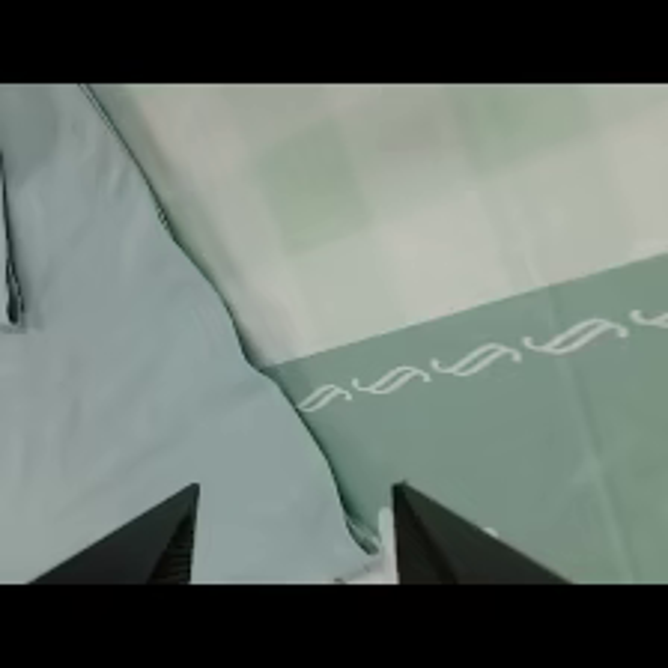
I'd like to know the distance between the spot at pixel (407, 246) and the spot at pixel (657, 338). Give it in inches. No need to be exact. Number only.
4
Need the farther of the spot at pixel (407, 246) and the spot at pixel (177, 302) from the camera.
spot at pixel (177, 302)
Which one's nearer, the spot at pixel (82, 511) or the spot at pixel (445, 192)?
spot at pixel (445, 192)
Would you say the spot at pixel (523, 263) lies more than 6 inches from where the camera is? Return a boolean.
true
Please compare the spot at pixel (657, 338) and the spot at pixel (108, 550) and say which is nearer to the camera.
spot at pixel (108, 550)
